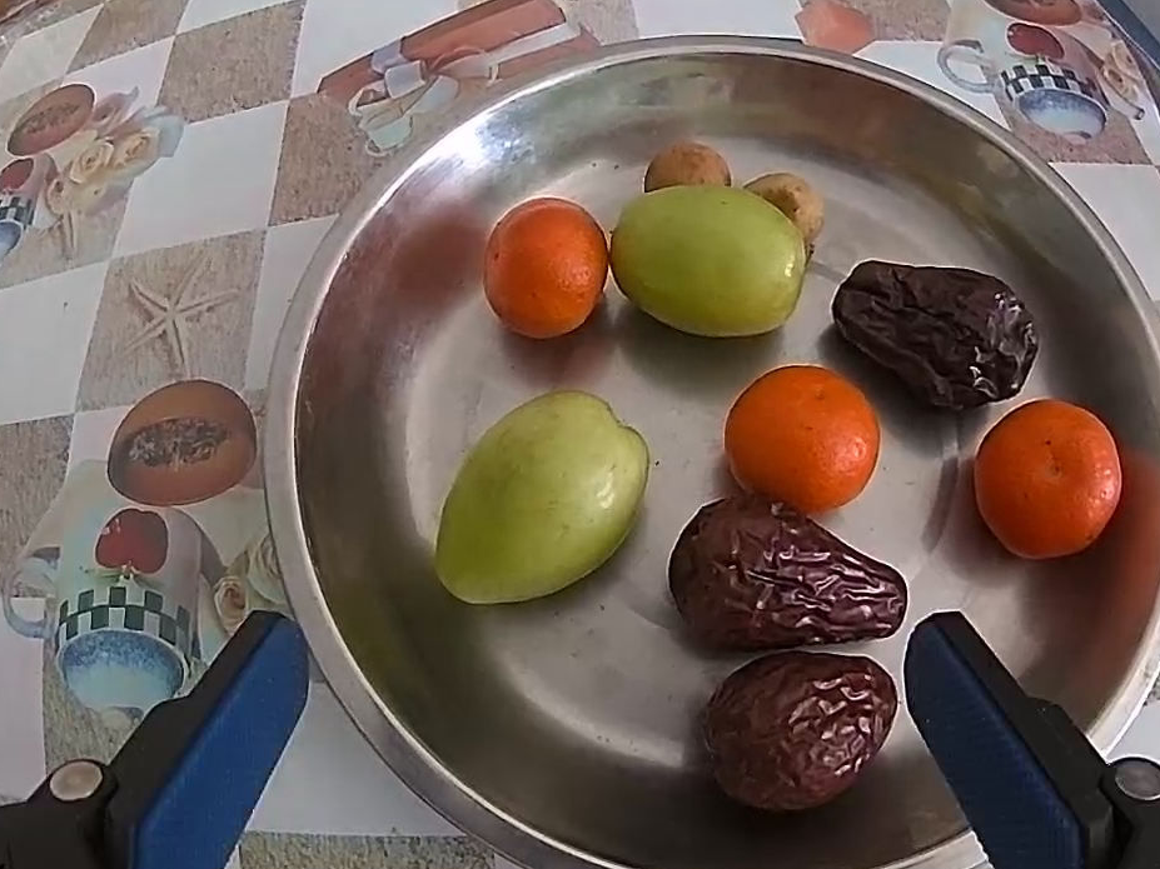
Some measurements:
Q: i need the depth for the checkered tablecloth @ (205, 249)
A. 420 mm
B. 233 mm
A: B
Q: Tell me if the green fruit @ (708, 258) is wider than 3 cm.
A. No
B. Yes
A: B
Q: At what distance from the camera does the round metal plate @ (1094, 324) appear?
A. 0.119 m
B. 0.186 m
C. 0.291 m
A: B
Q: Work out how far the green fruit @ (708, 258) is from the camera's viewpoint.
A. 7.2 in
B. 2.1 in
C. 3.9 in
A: A
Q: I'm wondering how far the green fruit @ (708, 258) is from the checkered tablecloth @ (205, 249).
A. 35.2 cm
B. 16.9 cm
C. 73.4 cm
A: B
